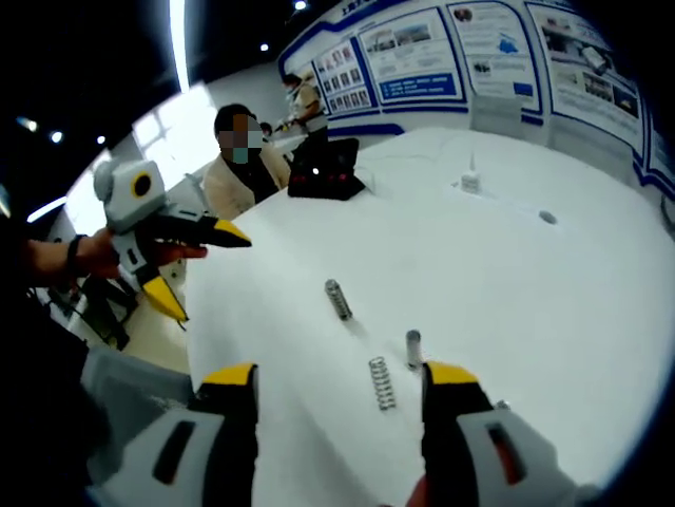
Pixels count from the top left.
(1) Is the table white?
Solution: Yes, the table is white.
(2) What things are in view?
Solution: In view are a white table, a coiled spring, small metal cylindrical parts, a small white bottle, a black device, grippers with yellow tips, people and wall posters.
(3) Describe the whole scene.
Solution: A wide-angle view shows a white table with a coiled spring and small metal parts on it, with yellow-tipped gripper jaws in the foreground. Another gripper is held by a hand at the left, and a person sits by a black device at the far side of the table. Behind them, another person stands near a wall of blue and white posters.
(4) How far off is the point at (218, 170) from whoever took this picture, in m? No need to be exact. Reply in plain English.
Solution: The camera is 0.8 meters from the point at (218, 170).
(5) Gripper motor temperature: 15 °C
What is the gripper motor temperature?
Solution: 15 °C
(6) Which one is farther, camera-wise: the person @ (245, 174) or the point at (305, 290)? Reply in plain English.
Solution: The person @ (245, 174) sits farther back.
